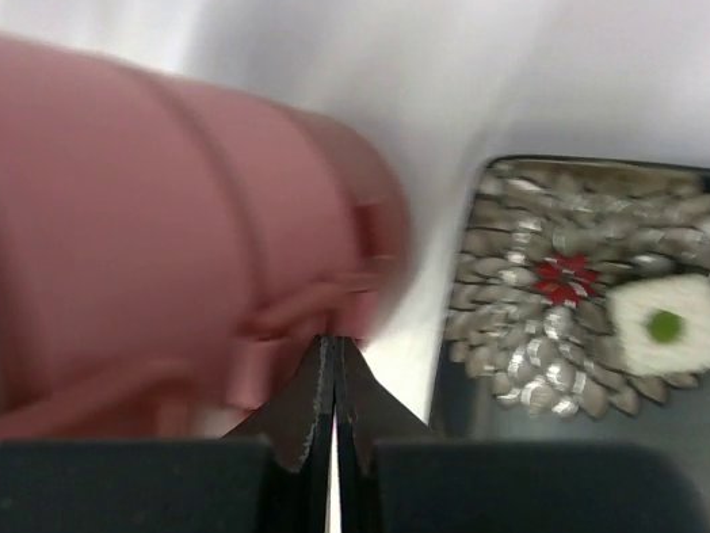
Question: Distance of pixel (609,396) from the lens?
Answer: 255 millimeters from the camera.

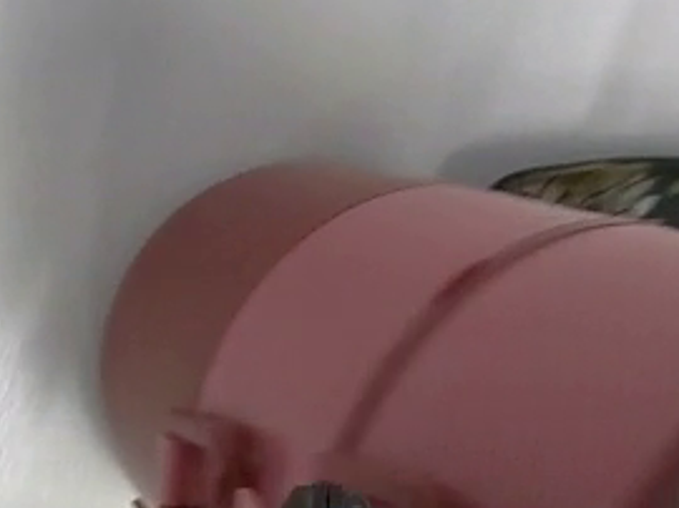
Question: Distance of pixel (217,368) from the lens?
Answer: 246 millimeters from the camera.

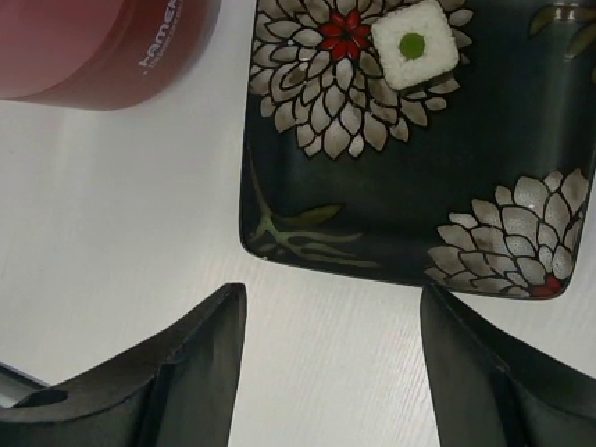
Question: Distance of pixel (235,115) from the lens?
Answer: 346 millimeters from the camera.

